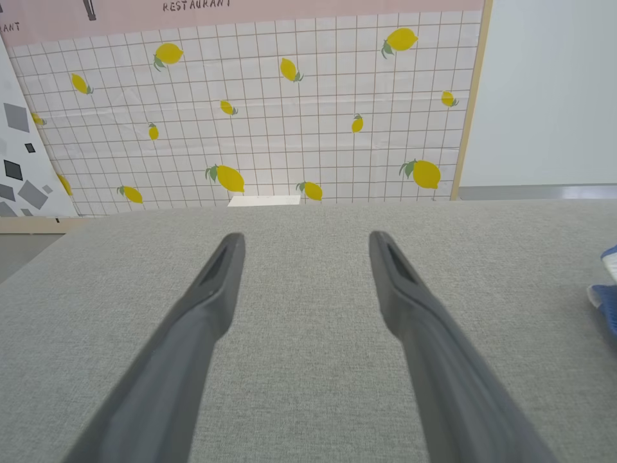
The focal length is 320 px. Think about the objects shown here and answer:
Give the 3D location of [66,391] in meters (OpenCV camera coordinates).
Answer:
(-0.177, 0.118, 0.219)

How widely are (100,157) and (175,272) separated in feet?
2.817

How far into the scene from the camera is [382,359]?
0.232 metres

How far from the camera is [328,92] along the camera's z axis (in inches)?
32.88

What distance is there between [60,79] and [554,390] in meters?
1.195

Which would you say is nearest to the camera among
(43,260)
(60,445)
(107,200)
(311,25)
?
(60,445)

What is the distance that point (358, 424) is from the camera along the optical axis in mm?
197

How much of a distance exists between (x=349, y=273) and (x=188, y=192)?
839 millimetres

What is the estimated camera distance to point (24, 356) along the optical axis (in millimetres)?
247

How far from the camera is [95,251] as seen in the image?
0.381 meters

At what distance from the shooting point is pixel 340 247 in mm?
351

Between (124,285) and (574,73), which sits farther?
(574,73)

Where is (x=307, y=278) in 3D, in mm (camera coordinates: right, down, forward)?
(-2, 45, 308)

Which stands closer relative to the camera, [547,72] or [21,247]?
[547,72]

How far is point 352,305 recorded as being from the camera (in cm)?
27.6

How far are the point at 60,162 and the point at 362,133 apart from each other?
3.168 ft

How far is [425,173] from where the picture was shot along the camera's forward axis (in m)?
0.946

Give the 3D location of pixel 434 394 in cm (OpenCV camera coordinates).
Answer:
(2.8, 3.6, 7.2)

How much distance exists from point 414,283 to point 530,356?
194 mm

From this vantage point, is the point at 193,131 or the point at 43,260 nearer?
the point at 43,260

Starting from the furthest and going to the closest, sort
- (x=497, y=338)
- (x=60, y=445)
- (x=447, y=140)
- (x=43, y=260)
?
(x=447, y=140), (x=43, y=260), (x=497, y=338), (x=60, y=445)

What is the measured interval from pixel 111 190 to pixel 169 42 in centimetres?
52.3

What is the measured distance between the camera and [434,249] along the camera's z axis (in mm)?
341
